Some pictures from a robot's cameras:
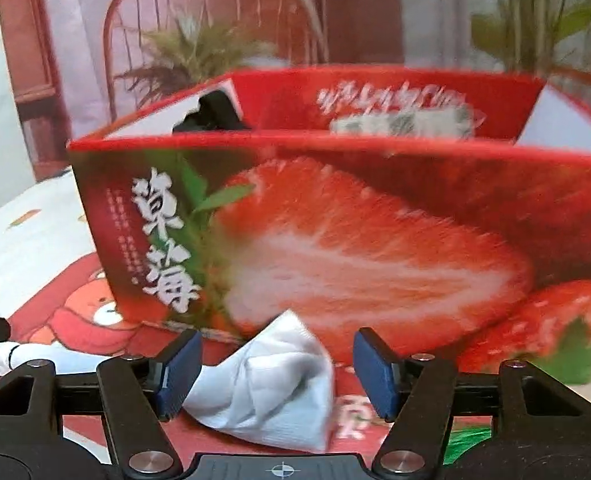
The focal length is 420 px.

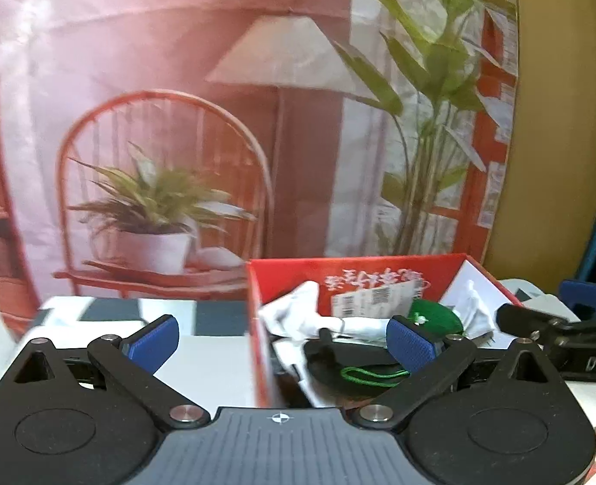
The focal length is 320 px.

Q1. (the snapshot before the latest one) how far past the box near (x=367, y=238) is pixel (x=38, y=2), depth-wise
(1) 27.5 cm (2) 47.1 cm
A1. (2) 47.1 cm

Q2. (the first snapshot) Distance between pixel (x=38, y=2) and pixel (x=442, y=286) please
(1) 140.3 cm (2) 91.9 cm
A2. (2) 91.9 cm

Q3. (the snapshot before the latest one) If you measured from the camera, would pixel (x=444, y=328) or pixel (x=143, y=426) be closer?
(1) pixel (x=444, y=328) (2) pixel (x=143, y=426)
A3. (2) pixel (x=143, y=426)

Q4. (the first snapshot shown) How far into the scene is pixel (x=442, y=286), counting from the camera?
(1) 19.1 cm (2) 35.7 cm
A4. (1) 19.1 cm

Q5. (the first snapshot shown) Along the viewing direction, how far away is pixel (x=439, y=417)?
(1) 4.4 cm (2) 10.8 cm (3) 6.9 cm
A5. (3) 6.9 cm

